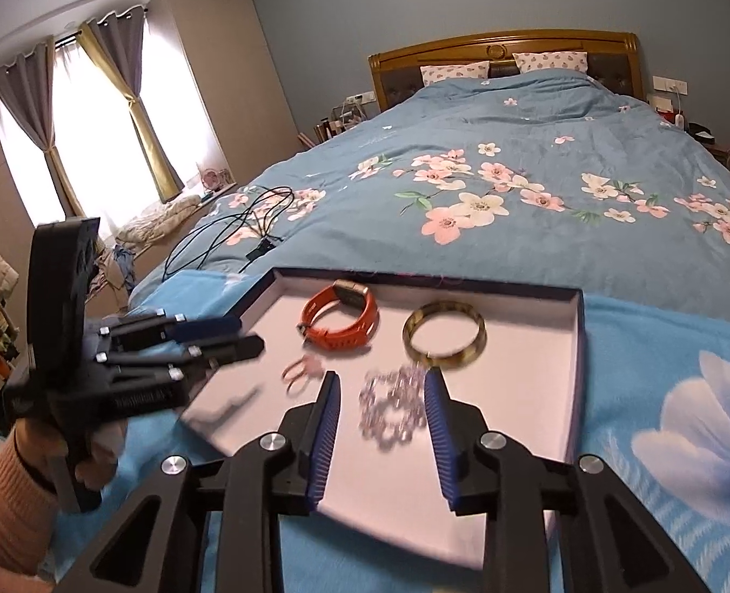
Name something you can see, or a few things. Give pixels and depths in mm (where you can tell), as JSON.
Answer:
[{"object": "watch", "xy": [341, 316], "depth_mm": 299}, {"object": "blurred bead bracelet", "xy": [395, 405]}]

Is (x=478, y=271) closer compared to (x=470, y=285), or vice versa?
(x=470, y=285)

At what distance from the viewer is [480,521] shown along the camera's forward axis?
13.5 cm

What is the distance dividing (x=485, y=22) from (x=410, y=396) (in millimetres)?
2257

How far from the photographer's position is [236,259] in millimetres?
749

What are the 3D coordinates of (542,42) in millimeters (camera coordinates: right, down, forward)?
(999, -1470, 1284)

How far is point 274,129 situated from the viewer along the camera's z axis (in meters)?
2.521

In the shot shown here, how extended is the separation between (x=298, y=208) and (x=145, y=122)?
2.033 m

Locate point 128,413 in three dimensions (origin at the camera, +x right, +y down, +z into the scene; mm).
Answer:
(-119, 58, 127)

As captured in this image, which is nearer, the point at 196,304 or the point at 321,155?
the point at 196,304

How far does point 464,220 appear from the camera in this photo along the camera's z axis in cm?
47.9

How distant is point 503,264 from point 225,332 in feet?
1.098

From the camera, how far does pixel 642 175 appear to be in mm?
531

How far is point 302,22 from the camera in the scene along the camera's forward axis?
6.385 feet

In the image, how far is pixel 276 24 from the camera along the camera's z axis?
6.679ft

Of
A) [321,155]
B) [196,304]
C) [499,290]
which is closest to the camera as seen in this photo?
[499,290]

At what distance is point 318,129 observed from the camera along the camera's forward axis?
89.63 inches

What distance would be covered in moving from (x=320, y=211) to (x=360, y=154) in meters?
0.442
